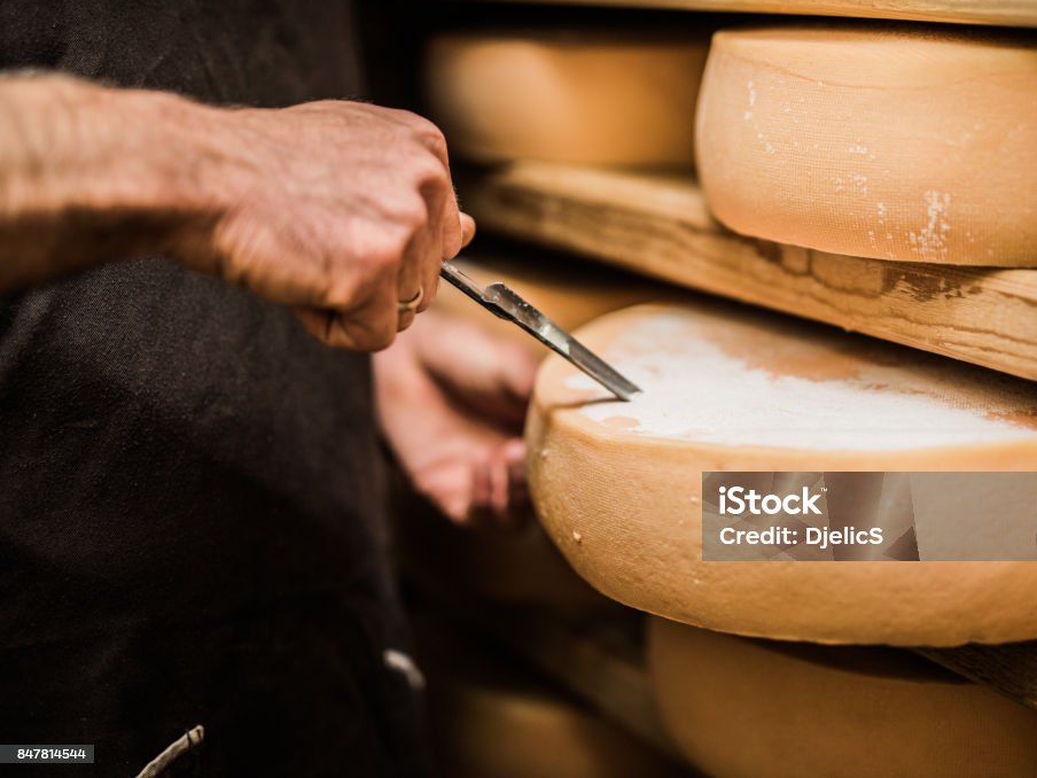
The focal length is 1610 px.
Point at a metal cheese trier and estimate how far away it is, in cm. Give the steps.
Location: (539, 328)
Endpoints: (445, 265), (636, 391)
Size in the image = √((636 - 445)² + (391 - 265)²) = 229 px
Physical size ≈ 10.0 cm
Depth = focal length × physical size / size in the image = 1610 × 10.0 / 229 = 70.3 cm
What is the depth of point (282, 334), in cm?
81.1
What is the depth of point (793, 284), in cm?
73.5
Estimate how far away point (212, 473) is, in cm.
76.6
